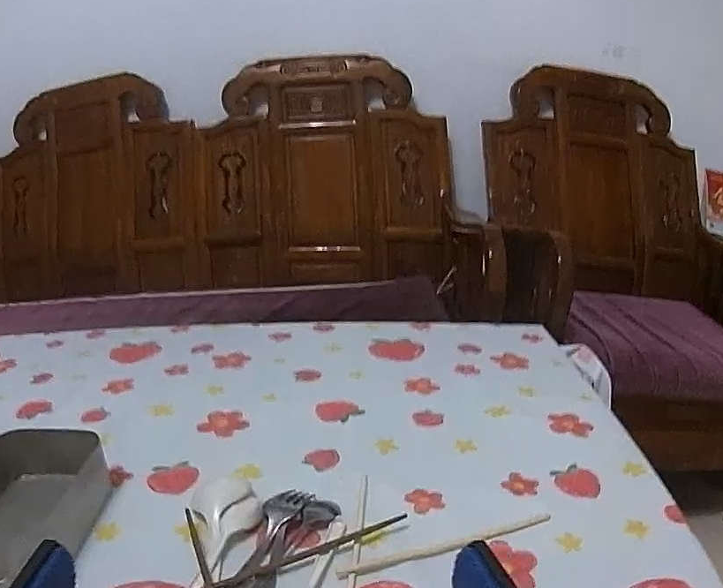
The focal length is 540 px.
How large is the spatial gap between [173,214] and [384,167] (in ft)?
1.970

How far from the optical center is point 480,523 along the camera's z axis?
0.409m

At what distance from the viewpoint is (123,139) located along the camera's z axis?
1463 mm

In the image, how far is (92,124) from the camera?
1.455m

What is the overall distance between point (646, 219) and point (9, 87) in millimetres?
2010

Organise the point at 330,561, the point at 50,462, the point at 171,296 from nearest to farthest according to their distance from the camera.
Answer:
the point at 330,561 → the point at 50,462 → the point at 171,296

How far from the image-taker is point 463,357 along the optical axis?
737 millimetres

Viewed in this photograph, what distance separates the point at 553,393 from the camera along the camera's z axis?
2.091 ft

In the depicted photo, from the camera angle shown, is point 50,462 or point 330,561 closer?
point 330,561

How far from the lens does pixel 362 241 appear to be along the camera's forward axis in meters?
1.471

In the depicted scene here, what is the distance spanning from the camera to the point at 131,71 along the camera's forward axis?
1452 mm

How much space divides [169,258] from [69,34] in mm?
832

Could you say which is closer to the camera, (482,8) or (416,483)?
(416,483)

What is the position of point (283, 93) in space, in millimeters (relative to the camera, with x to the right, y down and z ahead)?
(-195, -572, 1454)

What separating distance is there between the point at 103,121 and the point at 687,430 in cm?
169.0

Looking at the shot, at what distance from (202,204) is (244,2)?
630mm

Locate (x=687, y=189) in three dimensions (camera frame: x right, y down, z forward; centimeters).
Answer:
(100.6, -36.7, 144.2)

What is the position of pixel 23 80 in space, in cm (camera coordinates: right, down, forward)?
(-104.0, -76.4, 144.0)

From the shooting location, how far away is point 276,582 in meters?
0.342

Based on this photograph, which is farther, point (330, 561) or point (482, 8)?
point (482, 8)

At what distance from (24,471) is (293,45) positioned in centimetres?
135.4

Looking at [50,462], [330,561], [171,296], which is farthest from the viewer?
[171,296]

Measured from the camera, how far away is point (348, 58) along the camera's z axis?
1438mm
